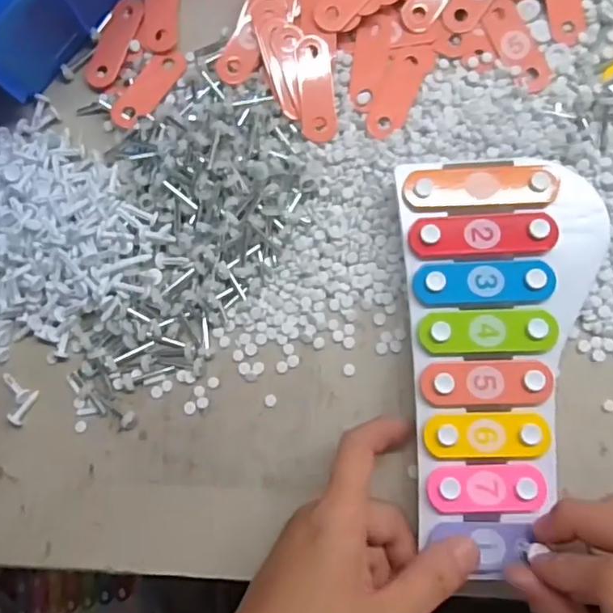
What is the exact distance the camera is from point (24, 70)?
14.36 inches

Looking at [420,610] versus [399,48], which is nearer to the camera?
[420,610]

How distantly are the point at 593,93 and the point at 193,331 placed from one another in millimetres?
296

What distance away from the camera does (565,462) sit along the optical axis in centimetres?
35.1

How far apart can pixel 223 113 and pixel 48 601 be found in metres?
0.780

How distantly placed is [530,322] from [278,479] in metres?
0.171

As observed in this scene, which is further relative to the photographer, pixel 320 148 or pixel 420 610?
pixel 320 148

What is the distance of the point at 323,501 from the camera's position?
292 mm

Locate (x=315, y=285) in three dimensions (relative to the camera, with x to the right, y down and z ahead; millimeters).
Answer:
(5, -13, 363)

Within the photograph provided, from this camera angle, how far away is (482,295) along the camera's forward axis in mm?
324

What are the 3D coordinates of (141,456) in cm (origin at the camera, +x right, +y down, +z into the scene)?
(-10.3, 9.3, 35.7)

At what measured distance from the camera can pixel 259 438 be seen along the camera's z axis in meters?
0.356

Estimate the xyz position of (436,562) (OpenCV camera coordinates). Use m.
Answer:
(0.060, 0.119, 0.280)

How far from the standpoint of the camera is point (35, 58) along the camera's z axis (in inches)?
14.32

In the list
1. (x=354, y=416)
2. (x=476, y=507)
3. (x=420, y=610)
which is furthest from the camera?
(x=354, y=416)

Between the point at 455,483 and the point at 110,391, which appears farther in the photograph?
the point at 110,391

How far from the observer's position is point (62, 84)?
39.2 cm

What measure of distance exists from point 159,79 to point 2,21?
0.102m

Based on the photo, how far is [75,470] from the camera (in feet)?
1.167

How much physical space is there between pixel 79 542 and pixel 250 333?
16.3 centimetres

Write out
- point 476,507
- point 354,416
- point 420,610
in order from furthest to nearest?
point 354,416, point 476,507, point 420,610

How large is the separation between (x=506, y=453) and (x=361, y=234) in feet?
0.493

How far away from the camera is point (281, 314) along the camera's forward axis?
0.362 metres
